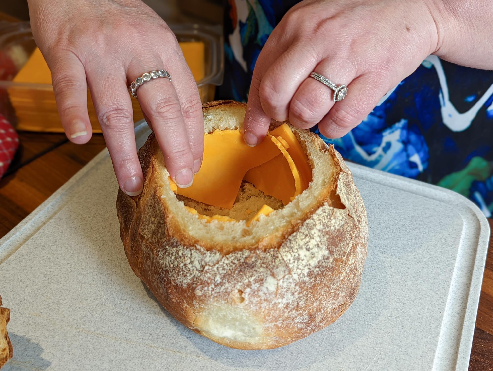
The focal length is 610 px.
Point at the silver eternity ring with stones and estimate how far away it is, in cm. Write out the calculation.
Location: (146, 79)
Opposite edges: (128, 88), (167, 71)
Span in the image = √((167 - 128)² + (88 - 71)²) = 43 px
Real span ≈ 2.1 cm
Depth = focal length · real span / span in the image = 610 · 2.1 / 43 = 29.8 cm
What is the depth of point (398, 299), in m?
0.353
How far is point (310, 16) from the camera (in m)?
0.318
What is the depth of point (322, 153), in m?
0.334
